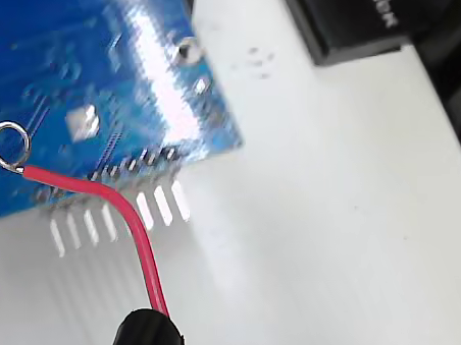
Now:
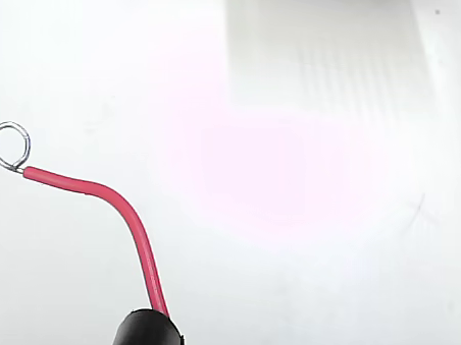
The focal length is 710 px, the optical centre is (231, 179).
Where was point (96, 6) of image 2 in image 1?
out of view
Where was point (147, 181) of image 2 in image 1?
out of view
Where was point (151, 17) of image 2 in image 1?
out of view
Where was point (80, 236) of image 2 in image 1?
out of view
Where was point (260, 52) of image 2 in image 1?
out of view
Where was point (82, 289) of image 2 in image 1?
out of view
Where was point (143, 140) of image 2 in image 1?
out of view
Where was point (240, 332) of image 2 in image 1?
out of view
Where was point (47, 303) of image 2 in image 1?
out of view
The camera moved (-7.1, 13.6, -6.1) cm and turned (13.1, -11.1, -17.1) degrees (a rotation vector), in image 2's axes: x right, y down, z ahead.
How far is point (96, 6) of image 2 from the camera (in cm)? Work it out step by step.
In image 1: out of view, so can't triangulate
Estimated depth: about 31.0 cm
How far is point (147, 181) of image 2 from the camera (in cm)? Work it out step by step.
In image 1: out of view, so can't triangulate
Estimated depth: about 27.2 cm
